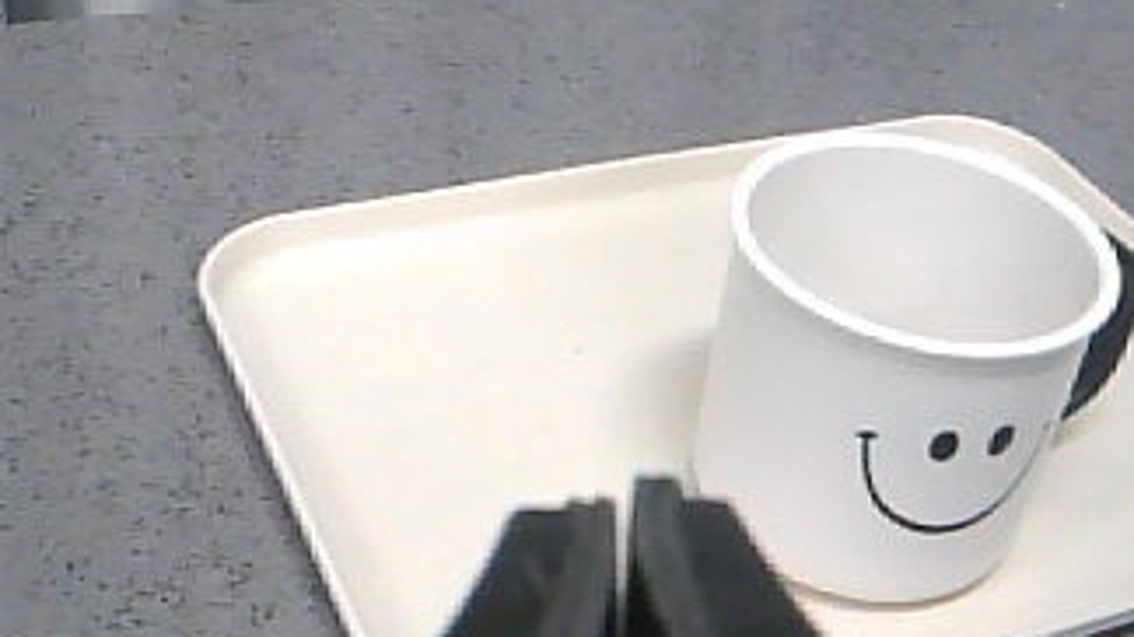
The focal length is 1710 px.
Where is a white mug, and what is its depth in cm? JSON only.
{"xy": [869, 274], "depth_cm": 46.1}
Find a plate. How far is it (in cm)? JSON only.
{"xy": [470, 355], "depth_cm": 48.3}
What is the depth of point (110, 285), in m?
0.49
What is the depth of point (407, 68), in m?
0.62
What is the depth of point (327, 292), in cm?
49.7
